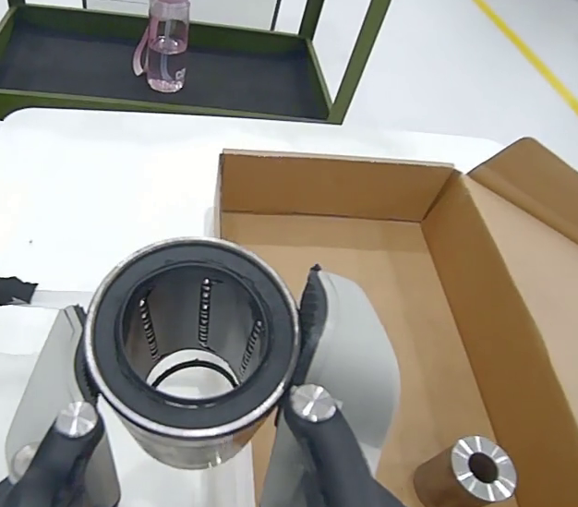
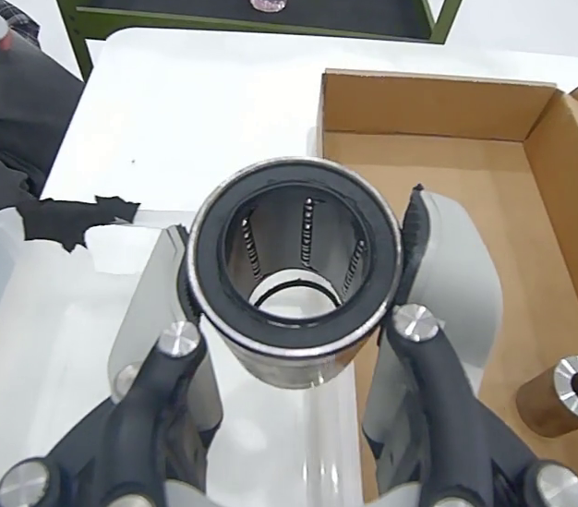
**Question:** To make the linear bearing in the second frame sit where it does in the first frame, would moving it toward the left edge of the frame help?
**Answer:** yes

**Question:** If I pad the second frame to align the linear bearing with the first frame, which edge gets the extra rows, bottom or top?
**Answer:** top

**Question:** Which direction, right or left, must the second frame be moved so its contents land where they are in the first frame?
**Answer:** left

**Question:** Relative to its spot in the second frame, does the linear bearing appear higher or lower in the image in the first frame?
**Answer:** lower

